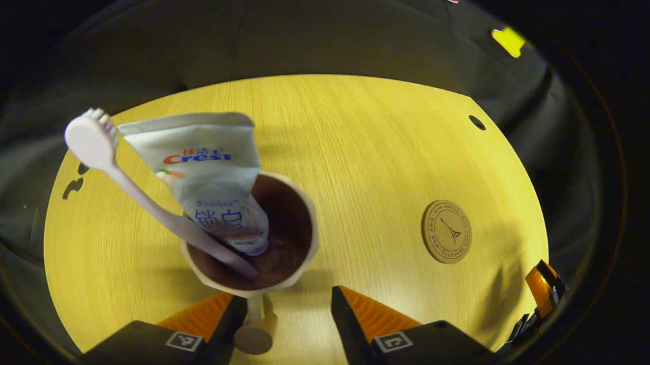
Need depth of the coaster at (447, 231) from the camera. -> Seen from the camera, the coaster at (447, 231) lies at a depth of 22.2 centimetres.
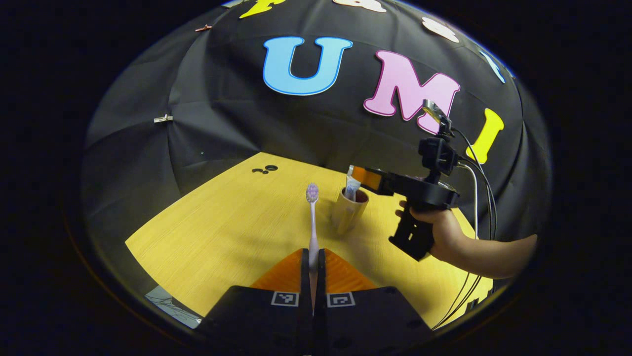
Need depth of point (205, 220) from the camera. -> Seen from the camera, point (205, 220) lies at a depth of 30.6 centimetres.
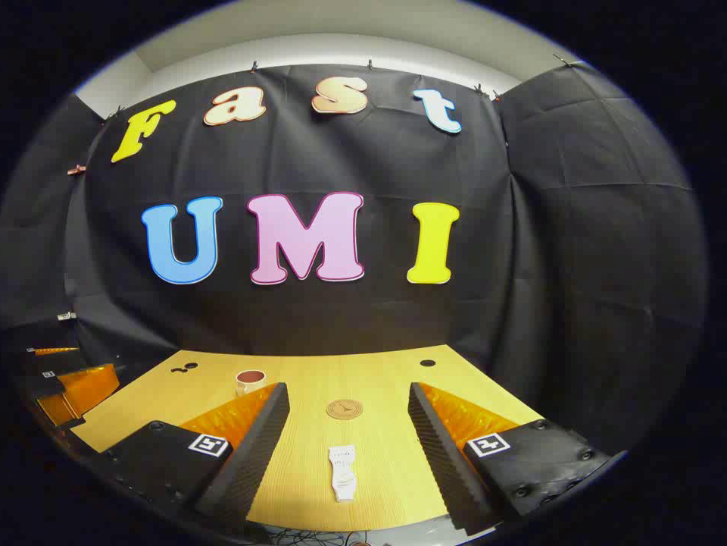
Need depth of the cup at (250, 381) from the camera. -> Seen from the camera, the cup at (250, 381) lies at a depth of 49.3 centimetres.
